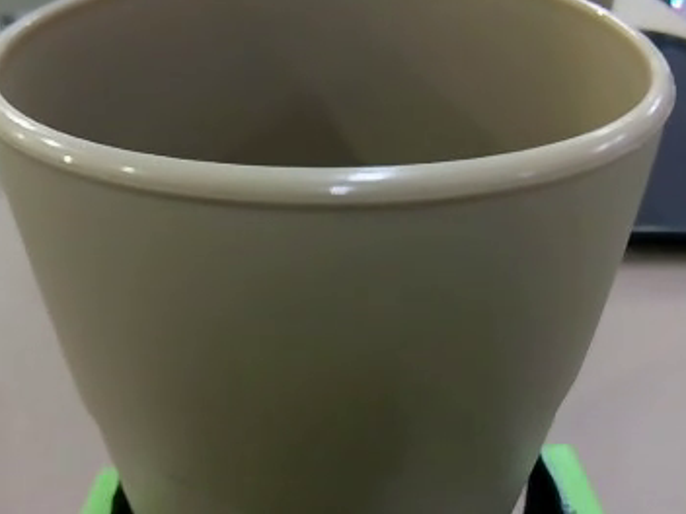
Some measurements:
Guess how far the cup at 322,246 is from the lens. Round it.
About 5 cm from the camera.
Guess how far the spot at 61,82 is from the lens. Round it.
About 9 cm from the camera.
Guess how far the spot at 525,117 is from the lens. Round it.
About 11 cm from the camera.
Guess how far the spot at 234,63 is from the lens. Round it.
About 11 cm from the camera.
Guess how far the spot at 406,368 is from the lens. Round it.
About 6 cm from the camera.
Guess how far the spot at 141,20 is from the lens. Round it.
About 10 cm from the camera.
